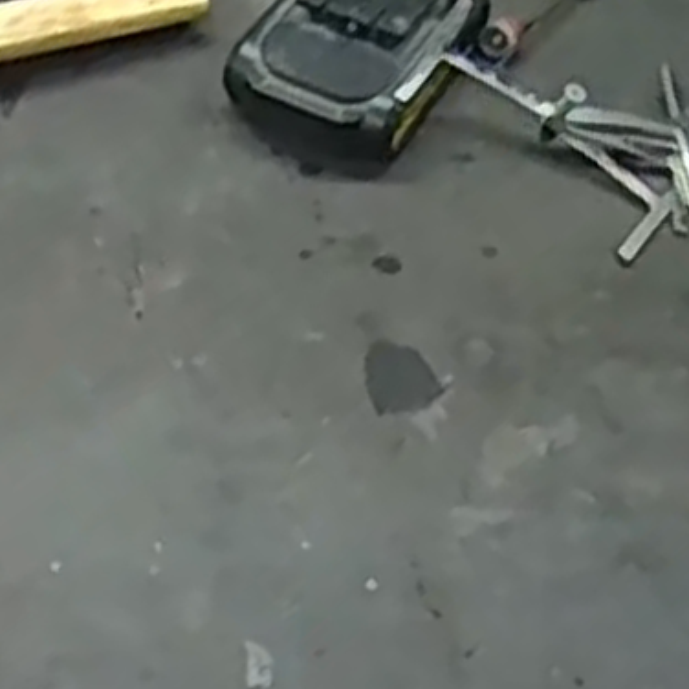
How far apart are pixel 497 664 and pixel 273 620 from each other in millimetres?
68

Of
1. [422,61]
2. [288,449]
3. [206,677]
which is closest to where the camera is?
[206,677]

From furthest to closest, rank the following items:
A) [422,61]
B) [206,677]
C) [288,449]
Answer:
[422,61], [288,449], [206,677]

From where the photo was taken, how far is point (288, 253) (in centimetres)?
53.9

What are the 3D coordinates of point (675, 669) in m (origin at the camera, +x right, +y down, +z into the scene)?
(0.098, 0.096, 0.443)

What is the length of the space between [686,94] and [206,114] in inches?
8.02

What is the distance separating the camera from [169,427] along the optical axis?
1.595 ft

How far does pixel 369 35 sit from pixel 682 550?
0.758 feet

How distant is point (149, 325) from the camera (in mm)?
508

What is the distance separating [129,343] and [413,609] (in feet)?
0.44

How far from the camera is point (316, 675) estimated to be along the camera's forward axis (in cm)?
43.6

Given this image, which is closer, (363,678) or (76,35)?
(363,678)

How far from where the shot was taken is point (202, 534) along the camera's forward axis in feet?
1.52

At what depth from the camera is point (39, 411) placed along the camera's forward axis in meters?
0.48

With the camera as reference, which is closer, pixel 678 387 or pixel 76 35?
pixel 678 387

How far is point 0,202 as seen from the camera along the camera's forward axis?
53.8cm

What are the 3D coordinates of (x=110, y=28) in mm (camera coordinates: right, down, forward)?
(-95, -128, 579)

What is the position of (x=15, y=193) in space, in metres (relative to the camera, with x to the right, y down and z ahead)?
(-0.124, -0.057, 0.542)

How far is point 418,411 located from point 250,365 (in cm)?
6.0

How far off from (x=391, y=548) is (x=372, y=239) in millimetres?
129

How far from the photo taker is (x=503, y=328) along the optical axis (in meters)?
0.52

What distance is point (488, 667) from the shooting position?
442mm

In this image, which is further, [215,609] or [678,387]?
[678,387]
